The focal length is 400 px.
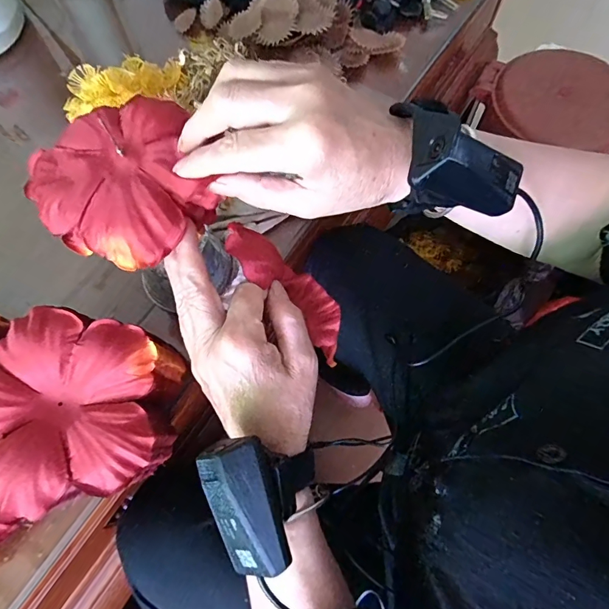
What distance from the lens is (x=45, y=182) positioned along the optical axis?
24.7 centimetres

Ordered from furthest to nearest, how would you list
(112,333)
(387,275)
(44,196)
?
(387,275)
(112,333)
(44,196)

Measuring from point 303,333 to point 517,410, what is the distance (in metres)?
0.131

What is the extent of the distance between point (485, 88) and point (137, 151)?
76.4cm

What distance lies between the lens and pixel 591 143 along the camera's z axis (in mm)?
722

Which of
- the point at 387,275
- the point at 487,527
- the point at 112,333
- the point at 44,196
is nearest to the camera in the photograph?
the point at 487,527

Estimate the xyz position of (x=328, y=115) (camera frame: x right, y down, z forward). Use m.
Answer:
(0.012, -0.094, 0.203)

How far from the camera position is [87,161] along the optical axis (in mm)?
253

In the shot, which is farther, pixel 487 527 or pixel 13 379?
pixel 13 379

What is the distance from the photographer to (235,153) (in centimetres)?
21.3

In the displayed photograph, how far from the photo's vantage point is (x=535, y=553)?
0.172 meters

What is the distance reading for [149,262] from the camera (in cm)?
25.5

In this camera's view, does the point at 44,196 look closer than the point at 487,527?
No

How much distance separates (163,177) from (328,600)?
273mm

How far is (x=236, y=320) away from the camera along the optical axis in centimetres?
24.3

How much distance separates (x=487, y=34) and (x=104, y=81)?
0.747 m

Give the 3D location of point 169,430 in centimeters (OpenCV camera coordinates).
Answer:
(-11.9, 11.1, 35.2)

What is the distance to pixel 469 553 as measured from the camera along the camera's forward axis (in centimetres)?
21.0

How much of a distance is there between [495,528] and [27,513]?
27.3 centimetres

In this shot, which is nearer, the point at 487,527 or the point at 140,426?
the point at 487,527

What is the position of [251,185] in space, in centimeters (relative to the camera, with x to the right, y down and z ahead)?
(-3.2, -7.0, 23.7)

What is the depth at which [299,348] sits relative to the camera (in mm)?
256

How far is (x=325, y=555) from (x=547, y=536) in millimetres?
132
